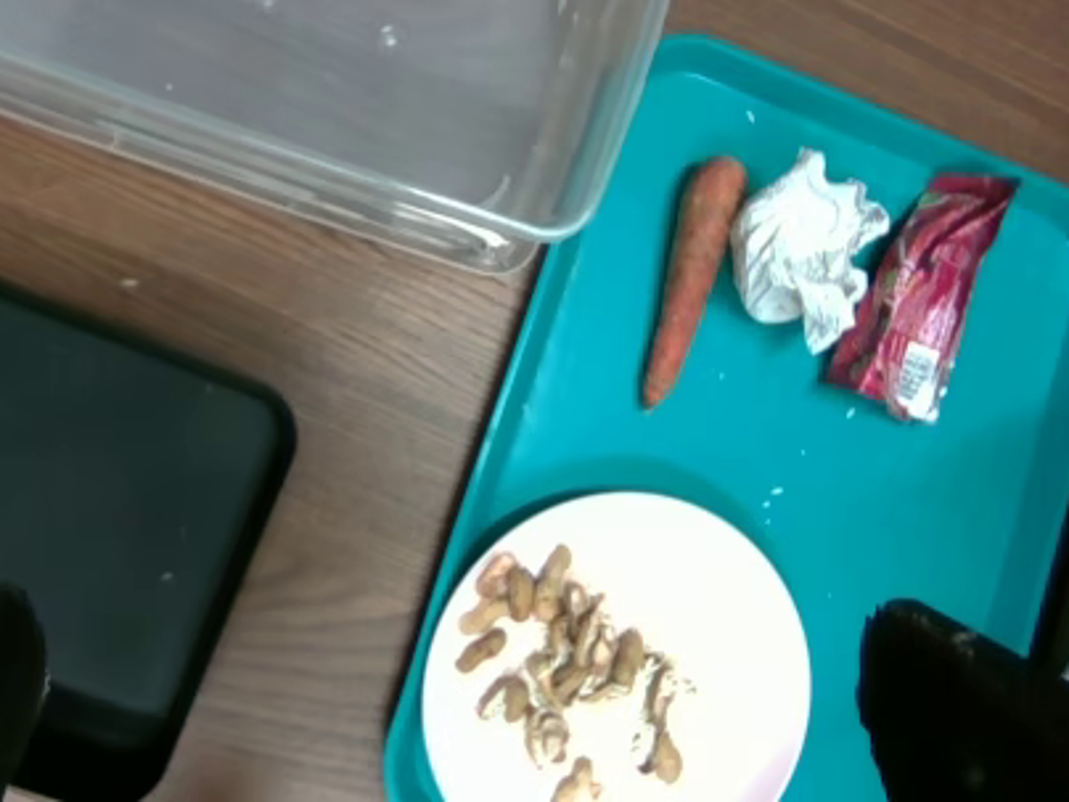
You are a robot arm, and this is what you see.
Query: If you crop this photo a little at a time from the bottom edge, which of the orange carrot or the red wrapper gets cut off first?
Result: The red wrapper
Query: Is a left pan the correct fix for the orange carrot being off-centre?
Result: No
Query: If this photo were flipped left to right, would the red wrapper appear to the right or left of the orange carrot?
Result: Left
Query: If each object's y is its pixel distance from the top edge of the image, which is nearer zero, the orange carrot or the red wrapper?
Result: The orange carrot
